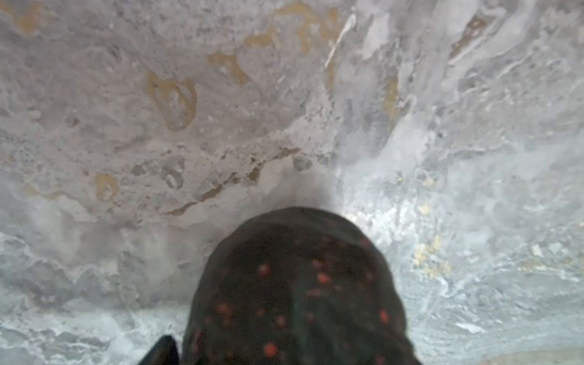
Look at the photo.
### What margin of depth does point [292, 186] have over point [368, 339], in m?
0.038 metres

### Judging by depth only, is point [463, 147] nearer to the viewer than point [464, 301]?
yes

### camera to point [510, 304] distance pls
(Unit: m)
0.130 metres

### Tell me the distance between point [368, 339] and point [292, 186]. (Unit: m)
0.049 metres

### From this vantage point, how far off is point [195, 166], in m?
0.094 metres

